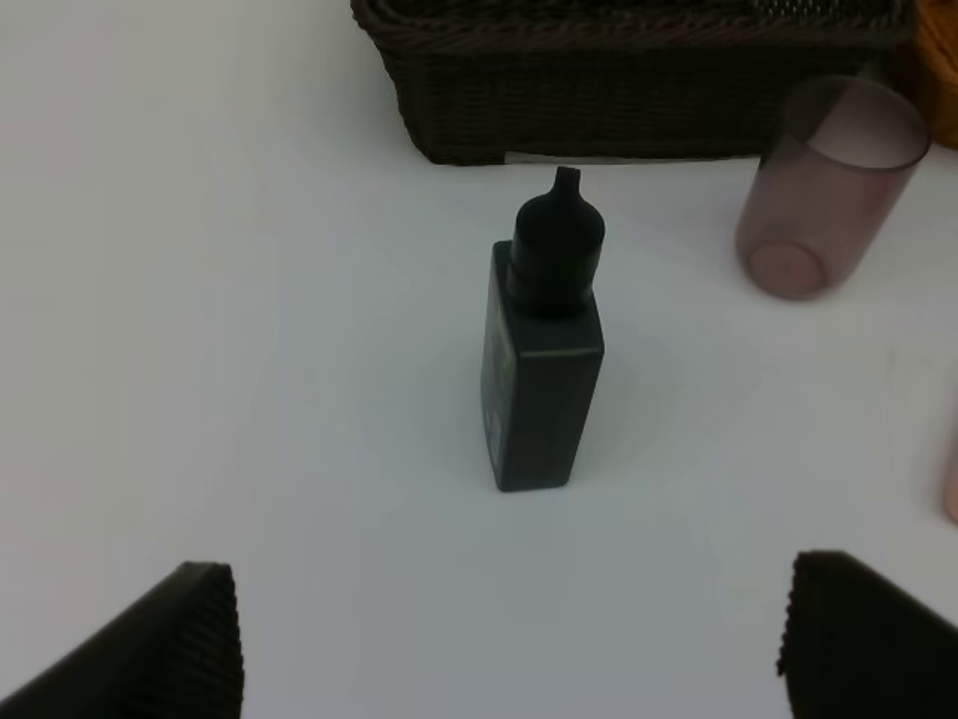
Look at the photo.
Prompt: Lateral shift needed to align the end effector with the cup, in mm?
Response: right by 159 mm

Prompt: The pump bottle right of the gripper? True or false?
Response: true

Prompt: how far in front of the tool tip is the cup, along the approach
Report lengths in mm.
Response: around 321 mm

